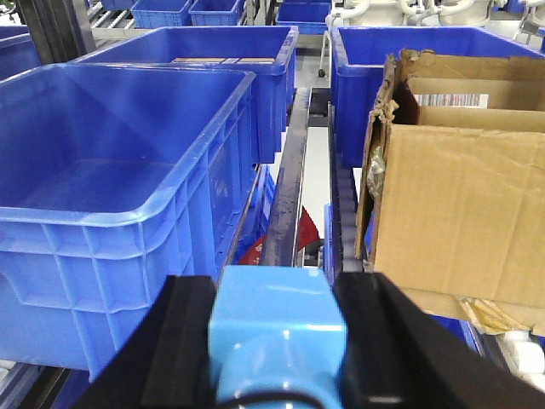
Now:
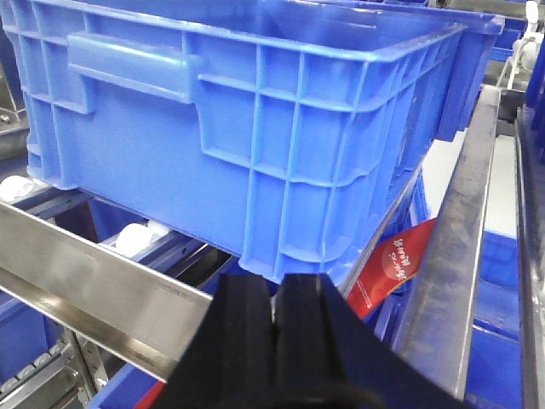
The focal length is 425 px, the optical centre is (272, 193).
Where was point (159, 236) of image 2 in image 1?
[8, 371]
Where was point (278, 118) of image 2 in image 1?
[83, 266]
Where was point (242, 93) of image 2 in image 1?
[41, 254]
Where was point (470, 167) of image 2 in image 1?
[285, 196]
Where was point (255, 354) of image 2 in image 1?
on the gripper
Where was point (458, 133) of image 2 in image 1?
[277, 154]
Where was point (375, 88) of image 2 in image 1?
[159, 222]
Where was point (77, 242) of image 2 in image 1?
out of view
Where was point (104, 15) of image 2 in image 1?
out of view
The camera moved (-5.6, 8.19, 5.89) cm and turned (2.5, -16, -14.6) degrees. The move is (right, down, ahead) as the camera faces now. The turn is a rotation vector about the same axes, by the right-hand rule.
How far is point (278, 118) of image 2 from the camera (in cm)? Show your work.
In image 1: (83, 266)
Lens distortion: small
Corrected for the turn = (83, 266) rotated by (-2.5, 16, 14.6) degrees = (197, 246)
Disparity in y = 246 - 118 = 128 px
Pixels from centre = 246 - 193 = 53 px
Depth = (focal length × move down - pixels from centre × move ahead) / disparity = (425 × 8.19 - 53 × 5.89) / 128 = (3480.75 - 312.17) / 128 = 3168.58 / 128 = 24.8 cm
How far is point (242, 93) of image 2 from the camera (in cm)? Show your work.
In image 1: (41, 254)
Lens distortion: small
Corrected for the turn = (41, 254) rotated by (-2.5, 16, 14.6) degrees = (167, 225)
Disparity in y = 225 - 93 = 132 px
Pixels from centre = 225 - 193 = 32 px
Depth = (focal length × move down - pixels from centre × move ahead) / disparity = (425 × 8.19 - 32 × 5.89) / 132 = (3480.75 - 188.48) / 132 = 3292.27 / 132 = 24.9 cm
